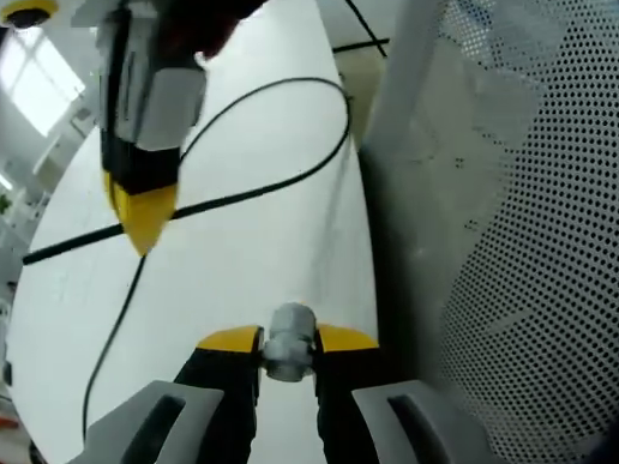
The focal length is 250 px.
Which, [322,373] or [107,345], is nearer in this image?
[322,373]

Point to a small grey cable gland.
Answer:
[292, 344]

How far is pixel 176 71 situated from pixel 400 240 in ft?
0.690

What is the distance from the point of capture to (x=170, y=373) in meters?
0.206

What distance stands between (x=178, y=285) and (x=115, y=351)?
143 millimetres

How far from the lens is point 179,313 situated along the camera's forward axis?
23.9 cm

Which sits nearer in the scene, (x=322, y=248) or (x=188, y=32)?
(x=188, y=32)

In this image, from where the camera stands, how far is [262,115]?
0.368 metres

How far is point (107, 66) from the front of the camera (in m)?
0.069

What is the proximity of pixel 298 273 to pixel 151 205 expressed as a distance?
0.156 meters

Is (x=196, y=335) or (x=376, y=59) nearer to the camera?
(x=196, y=335)

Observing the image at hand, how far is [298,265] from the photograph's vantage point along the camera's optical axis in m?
0.233

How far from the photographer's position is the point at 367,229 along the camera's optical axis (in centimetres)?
23.0

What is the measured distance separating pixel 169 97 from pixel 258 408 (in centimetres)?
22.5

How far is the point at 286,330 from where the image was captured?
0.096 metres

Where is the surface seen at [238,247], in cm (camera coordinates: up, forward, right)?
(-1.7, 26.1, -7.5)

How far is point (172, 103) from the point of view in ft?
0.211

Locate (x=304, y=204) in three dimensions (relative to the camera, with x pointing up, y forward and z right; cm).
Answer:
(2.9, 26.3, -0.6)
